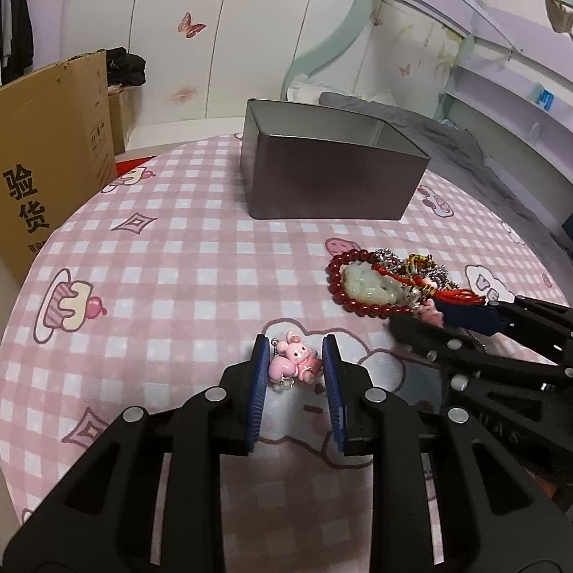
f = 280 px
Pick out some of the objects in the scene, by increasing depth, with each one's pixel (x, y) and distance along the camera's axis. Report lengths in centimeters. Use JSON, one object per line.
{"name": "red bead bracelet", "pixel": [340, 297], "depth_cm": 16.4}
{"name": "gray metal box", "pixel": [298, 160], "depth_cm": 17.0}
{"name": "silver metal chain", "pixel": [386, 256], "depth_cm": 19.3}
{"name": "brown cardboard box", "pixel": [120, 102], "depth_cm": 68.8}

